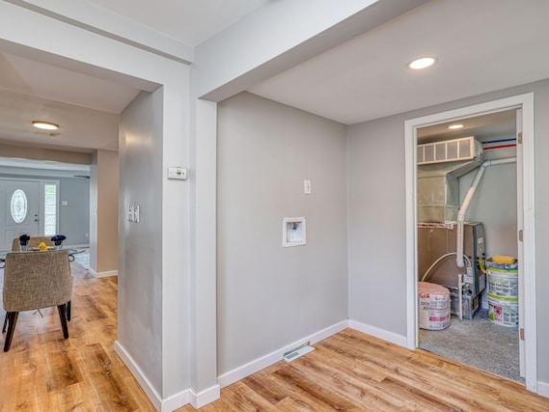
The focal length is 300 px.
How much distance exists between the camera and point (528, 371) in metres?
2.14

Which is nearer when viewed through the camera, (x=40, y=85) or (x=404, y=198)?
(x=40, y=85)

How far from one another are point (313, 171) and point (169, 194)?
4.75 ft

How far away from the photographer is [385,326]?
2.97m

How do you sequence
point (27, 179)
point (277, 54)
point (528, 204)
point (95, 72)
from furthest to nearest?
point (27, 179) > point (528, 204) > point (95, 72) > point (277, 54)

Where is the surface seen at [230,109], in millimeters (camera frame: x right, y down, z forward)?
(-332, -718, 2205)

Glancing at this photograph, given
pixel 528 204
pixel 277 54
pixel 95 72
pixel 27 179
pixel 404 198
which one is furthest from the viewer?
pixel 27 179

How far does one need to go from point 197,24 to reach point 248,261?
163 cm

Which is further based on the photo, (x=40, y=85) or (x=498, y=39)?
(x=40, y=85)

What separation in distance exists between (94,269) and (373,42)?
5.88 m

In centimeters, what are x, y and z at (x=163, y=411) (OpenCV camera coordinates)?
(-70, 130, 186)

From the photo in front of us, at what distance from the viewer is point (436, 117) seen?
262 cm

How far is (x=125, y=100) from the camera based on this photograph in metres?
2.47

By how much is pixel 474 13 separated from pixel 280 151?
1526 mm

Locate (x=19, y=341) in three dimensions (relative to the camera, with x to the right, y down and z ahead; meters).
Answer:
(-2.52, 1.34, 2.89)

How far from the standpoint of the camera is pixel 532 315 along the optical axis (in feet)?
7.00

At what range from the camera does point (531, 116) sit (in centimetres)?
214

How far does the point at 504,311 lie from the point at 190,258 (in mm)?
3403

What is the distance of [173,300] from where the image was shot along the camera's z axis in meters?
1.94

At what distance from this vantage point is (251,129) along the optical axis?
235 cm

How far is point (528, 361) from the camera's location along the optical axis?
214cm

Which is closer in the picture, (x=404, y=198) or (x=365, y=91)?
(x=365, y=91)

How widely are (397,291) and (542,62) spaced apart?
2042mm
